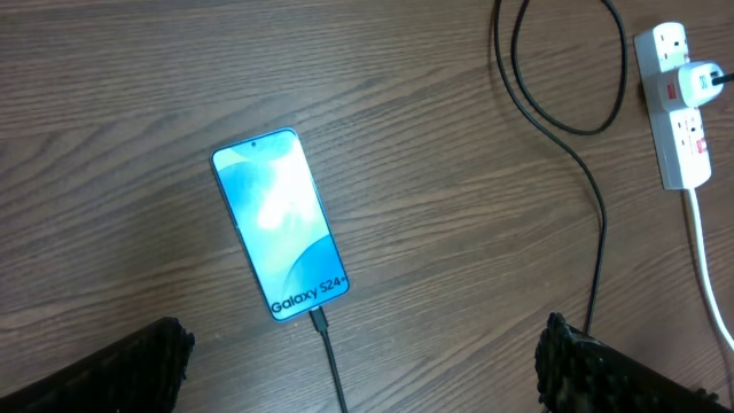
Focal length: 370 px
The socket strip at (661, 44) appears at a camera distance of 445 millimeters.
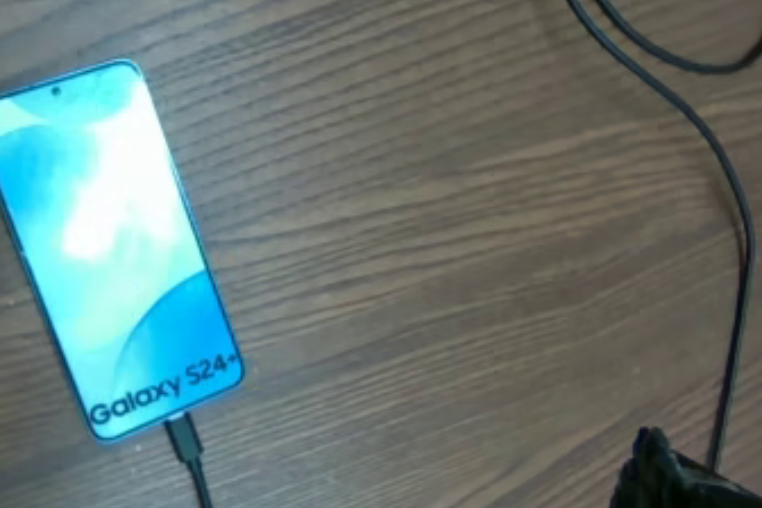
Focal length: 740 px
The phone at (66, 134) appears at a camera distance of 316 millimeters.
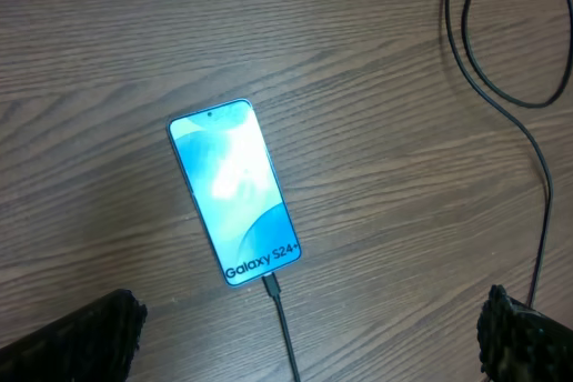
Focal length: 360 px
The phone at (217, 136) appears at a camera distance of 316 millimeters.
